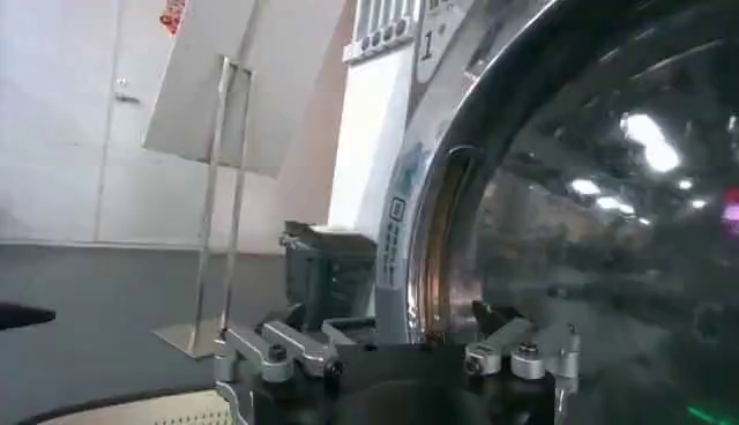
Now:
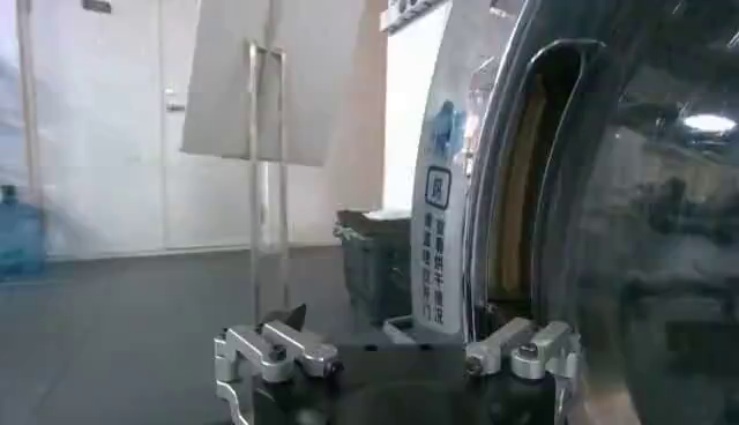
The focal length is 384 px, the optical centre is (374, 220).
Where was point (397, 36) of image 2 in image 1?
[357, 69]
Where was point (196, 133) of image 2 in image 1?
[160, 131]
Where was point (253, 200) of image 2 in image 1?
[208, 201]
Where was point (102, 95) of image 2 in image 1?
[45, 73]
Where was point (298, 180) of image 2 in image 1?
[251, 188]
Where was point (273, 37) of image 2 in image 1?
[246, 55]
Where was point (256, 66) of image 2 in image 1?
[227, 79]
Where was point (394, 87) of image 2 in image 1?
[350, 113]
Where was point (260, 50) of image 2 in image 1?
[232, 65]
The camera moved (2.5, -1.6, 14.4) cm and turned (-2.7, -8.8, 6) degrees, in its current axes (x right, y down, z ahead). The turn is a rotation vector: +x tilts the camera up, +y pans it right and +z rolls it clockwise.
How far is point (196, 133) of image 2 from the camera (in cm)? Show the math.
Same point in image 1: (160, 131)
Lens distortion: small
Corrected for the turn = (160, 131) rotated by (2.7, 8.8, -6) degrees = (222, 137)
Disparity in x = 222 - 196 = 26 px
Pixels from centre = 222 - 374 = -152 px
Depth = (focal length * move right - pixels from centre * move ahead) / disparity = (384 * 2.5 - (-152) * 14.4) / 26 = (960 - (-2188.8)) / 26 = 3148.8 / 26 = 121.1 cm
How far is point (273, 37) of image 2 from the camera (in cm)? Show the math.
Same point in image 1: (246, 55)
Lens distortion: small
Corrected for the turn = (246, 55) rotated by (2.7, 8.8, -6) degrees = (290, 52)
Disparity in x = 290 - 273 = 17 px
Pixels from centre = 290 - 374 = -84 px
Depth = (focal length * move right - pixels from centre * move ahead) / disparity = (384 * 2.5 - (-84) * 14.4) / 17 = (960 - (-1209.6)) / 17 = 2169.6 / 17 = 127.6 cm
